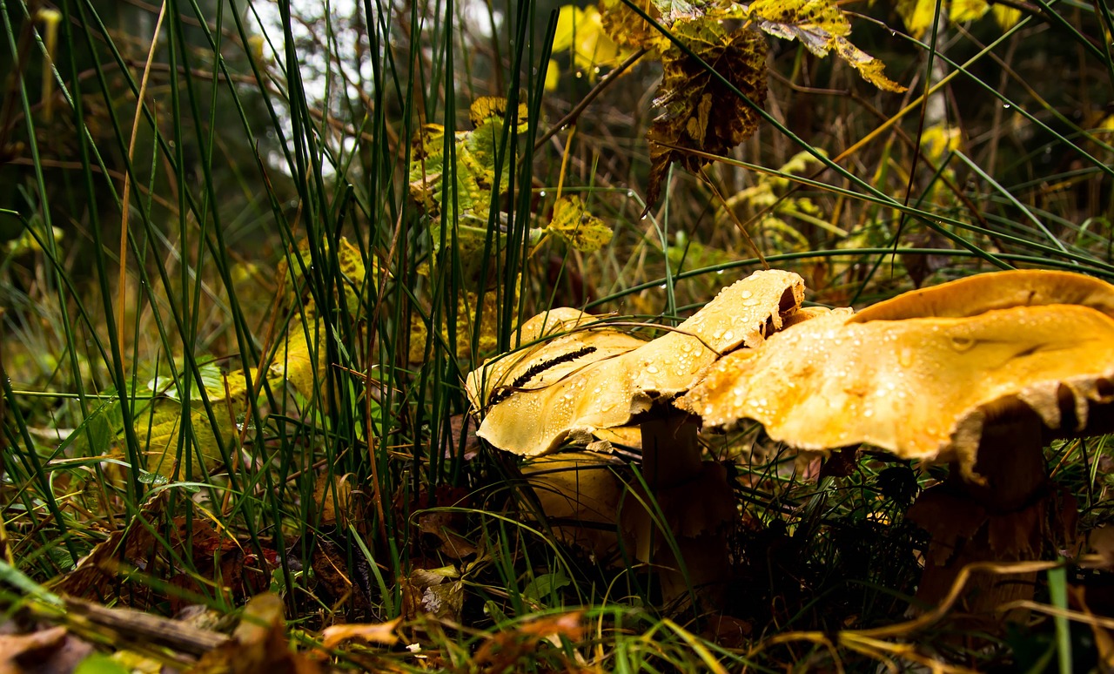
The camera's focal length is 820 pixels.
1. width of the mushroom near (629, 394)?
4.3 inches
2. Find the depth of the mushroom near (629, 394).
9.6 inches
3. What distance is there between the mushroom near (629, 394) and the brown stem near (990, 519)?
4.3 inches
